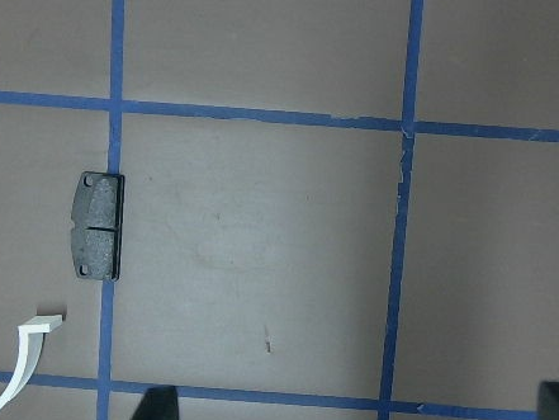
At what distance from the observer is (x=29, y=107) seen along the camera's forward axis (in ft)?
1.61

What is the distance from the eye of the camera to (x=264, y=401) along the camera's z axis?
0.52 metres

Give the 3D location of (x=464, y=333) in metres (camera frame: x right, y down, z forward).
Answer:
(0.157, 0.104, 0.497)

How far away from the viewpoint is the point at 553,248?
0.48m

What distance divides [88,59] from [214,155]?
5.08 inches

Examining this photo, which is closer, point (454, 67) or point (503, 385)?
point (454, 67)

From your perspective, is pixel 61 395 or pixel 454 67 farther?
pixel 61 395

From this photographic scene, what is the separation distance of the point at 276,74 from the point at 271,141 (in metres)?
0.06

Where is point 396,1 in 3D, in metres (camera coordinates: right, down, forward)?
(0.094, -0.167, 0.462)

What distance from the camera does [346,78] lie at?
1.552 feet

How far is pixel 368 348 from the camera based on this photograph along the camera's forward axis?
504 mm

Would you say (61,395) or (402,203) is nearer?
(402,203)

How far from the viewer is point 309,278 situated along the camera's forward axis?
49.8cm

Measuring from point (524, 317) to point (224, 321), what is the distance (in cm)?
25.4

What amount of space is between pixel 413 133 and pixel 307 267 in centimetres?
14.2

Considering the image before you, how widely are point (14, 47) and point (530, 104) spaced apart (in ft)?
1.39

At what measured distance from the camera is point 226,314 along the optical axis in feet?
1.66

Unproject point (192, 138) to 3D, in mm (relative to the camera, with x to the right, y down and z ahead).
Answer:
(-72, -59, 488)

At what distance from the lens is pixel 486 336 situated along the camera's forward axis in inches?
19.54

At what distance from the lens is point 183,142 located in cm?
48.9

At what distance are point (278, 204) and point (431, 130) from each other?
5.54 inches
